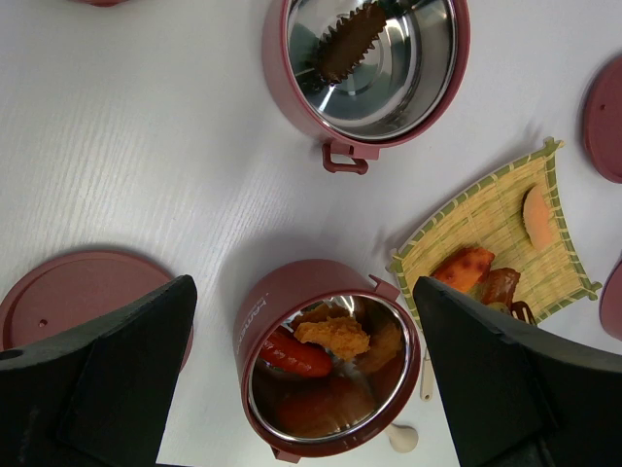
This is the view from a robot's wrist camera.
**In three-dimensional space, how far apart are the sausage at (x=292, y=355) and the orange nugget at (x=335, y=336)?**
roughly 0.044m

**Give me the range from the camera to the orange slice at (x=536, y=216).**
It's about 0.411m away.

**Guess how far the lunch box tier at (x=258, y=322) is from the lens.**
About 0.278m.

